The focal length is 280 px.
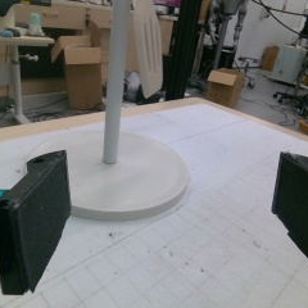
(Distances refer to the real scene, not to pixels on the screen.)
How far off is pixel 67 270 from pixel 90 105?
2277 mm

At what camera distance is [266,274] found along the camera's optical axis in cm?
25.2

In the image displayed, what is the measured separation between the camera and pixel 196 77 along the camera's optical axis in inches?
147.36

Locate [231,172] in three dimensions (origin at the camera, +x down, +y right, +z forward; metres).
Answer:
(0.027, 0.114, 0.414)

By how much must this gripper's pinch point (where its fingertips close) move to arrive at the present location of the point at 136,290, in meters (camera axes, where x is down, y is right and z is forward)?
(0.100, -0.020, 0.104)

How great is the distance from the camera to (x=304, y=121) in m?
2.673

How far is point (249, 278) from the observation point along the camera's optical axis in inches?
9.65

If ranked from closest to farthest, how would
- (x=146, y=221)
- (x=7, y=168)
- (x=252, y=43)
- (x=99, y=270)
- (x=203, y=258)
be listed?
1. (x=99, y=270)
2. (x=203, y=258)
3. (x=146, y=221)
4. (x=7, y=168)
5. (x=252, y=43)

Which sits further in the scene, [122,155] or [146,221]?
[122,155]

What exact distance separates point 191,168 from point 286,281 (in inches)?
7.64

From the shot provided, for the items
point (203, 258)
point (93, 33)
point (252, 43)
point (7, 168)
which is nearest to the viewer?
point (203, 258)

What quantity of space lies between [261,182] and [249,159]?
0.073 m

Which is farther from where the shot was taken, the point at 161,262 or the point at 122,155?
the point at 122,155

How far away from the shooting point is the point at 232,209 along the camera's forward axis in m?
0.332

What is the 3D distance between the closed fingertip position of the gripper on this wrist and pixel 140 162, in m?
0.267

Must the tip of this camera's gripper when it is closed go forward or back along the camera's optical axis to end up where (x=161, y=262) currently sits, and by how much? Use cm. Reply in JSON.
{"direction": "forward", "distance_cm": 13.2}

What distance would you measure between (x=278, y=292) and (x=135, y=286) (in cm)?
12.0

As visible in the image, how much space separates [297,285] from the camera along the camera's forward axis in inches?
9.67

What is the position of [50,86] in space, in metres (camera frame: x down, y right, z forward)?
(-0.655, -1.005, 2.672)

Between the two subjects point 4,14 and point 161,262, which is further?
point 4,14

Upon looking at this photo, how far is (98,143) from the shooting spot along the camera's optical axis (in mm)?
414

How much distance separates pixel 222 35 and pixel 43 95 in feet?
7.381

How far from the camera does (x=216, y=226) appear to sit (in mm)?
300

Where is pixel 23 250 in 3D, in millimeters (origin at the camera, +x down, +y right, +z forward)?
(24, -32, 67)

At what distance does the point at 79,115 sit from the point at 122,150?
1994 mm

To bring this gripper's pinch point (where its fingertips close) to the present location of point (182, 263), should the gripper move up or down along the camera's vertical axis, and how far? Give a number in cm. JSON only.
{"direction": "down", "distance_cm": 9.0}

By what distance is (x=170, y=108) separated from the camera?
27.18 inches
